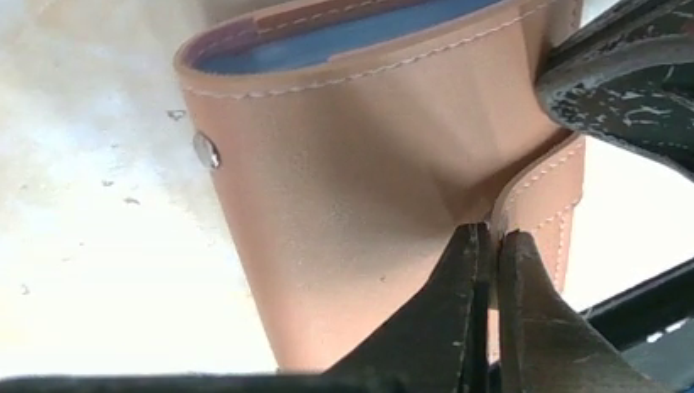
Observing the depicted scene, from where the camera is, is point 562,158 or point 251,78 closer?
point 251,78

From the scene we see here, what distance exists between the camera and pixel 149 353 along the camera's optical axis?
19.0 centimetres

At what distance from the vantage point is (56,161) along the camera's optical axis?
5.67 inches

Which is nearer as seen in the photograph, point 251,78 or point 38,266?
point 251,78

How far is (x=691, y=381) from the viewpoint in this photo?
29.4cm

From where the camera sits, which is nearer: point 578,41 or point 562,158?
point 578,41

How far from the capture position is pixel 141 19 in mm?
127

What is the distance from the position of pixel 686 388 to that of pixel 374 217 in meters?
0.224

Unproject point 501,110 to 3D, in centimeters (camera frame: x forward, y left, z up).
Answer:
(13.3, -2.9, 1.6)

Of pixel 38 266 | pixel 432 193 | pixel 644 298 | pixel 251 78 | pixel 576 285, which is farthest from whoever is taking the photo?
pixel 644 298

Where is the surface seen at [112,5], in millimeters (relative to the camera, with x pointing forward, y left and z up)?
(125, 37, 31)

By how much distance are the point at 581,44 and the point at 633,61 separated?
0.069 ft

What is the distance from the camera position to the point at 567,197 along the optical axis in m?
0.155

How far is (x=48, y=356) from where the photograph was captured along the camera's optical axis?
181mm

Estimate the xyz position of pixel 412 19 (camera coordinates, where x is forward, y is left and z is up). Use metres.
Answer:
(0.127, -0.012, 0.031)

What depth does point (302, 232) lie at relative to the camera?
13.9 centimetres

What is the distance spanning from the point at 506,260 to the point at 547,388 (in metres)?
0.052

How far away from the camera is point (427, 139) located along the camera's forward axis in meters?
0.131

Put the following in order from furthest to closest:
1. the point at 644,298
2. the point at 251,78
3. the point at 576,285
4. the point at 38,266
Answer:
the point at 644,298
the point at 576,285
the point at 38,266
the point at 251,78

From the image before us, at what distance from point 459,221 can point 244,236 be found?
0.135 ft

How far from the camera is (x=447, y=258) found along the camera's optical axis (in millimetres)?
125

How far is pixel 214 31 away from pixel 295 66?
0.55 inches

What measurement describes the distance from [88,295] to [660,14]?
131 mm
